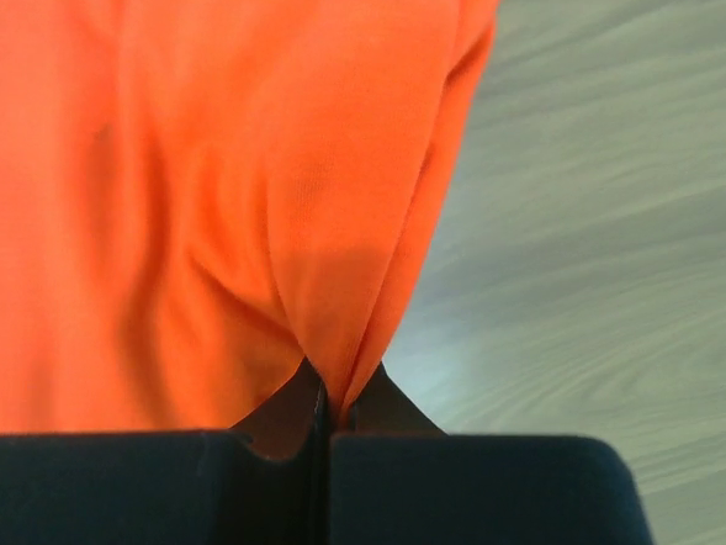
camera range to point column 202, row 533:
3 cm
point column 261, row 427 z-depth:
8 cm
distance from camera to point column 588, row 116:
20 cm
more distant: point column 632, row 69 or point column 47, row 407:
point column 632, row 69
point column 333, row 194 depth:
15 cm
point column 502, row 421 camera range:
21 cm
